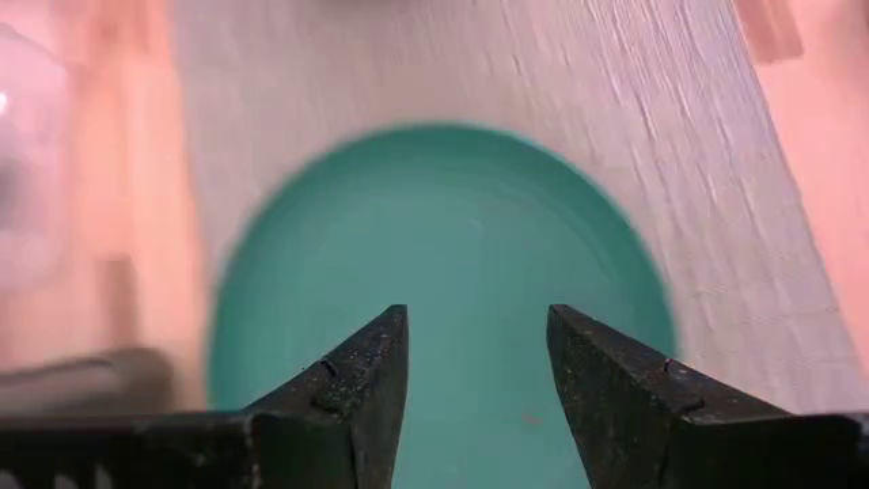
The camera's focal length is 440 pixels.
The arm's lateral step to align the jaws with the plate at (448, 258) is 0.5cm left.
